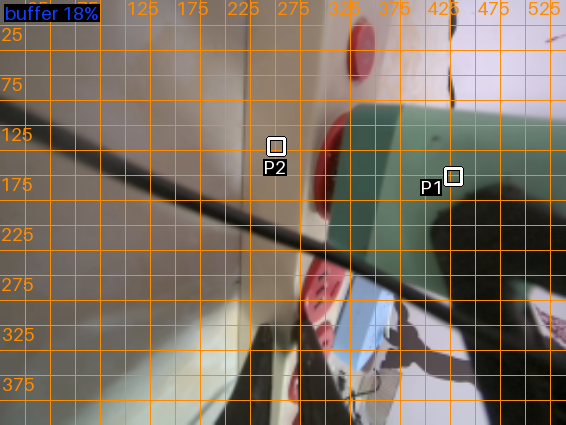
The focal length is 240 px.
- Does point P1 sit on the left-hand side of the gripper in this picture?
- nope
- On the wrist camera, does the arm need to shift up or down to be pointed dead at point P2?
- The gripper should go up.
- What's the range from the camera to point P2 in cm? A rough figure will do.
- About 8 cm from the camera.
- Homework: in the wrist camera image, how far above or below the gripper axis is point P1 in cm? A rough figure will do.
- Point P1 is 7 cm up.
